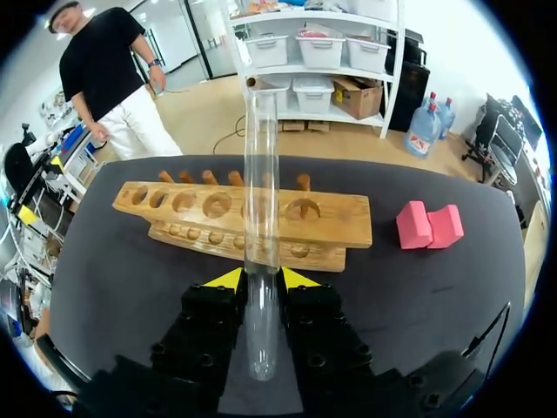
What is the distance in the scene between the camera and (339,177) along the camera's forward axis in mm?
228

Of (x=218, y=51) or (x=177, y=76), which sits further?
(x=177, y=76)

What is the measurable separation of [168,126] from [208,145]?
97.2 cm

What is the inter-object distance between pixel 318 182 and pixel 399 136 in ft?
5.484

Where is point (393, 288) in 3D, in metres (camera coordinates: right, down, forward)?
(0.132, 0.090, 0.143)

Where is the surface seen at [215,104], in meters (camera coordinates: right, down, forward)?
(-0.667, -1.256, 2.059)

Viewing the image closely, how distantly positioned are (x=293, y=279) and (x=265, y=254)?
20 mm

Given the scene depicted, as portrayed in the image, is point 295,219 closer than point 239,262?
Yes

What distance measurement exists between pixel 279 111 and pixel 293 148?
339mm

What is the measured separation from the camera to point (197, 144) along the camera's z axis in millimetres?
1640

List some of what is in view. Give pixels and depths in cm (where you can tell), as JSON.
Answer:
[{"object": "pink block", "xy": [426, 225]}, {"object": "wooden rack", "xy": [331, 228], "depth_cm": 10.4}, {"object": "test tube", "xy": [259, 174], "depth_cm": 10.2}]

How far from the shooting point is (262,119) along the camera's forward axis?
105 mm

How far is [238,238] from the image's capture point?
0.186 m

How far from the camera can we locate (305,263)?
166 mm

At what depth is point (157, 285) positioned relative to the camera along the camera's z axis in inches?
7.09

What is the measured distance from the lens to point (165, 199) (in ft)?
0.454

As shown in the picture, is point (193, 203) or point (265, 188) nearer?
point (265, 188)

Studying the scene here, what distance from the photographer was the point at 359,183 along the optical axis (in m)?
0.219
